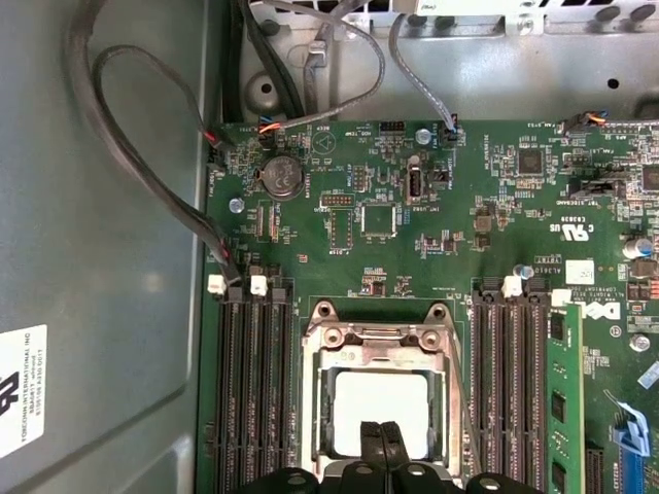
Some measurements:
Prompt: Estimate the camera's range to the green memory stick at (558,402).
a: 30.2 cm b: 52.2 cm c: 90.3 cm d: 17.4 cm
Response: d: 17.4 cm

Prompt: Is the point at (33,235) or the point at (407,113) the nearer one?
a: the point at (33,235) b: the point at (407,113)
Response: a: the point at (33,235)

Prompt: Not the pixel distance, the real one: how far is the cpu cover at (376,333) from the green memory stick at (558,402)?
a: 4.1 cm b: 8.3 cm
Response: b: 8.3 cm

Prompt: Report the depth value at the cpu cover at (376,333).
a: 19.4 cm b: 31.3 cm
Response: a: 19.4 cm

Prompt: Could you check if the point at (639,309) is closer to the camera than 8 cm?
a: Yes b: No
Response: b: No

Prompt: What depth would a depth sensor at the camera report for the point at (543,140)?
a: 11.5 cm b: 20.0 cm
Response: b: 20.0 cm

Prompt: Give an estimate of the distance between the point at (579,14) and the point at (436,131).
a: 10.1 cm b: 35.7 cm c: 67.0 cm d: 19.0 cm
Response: a: 10.1 cm

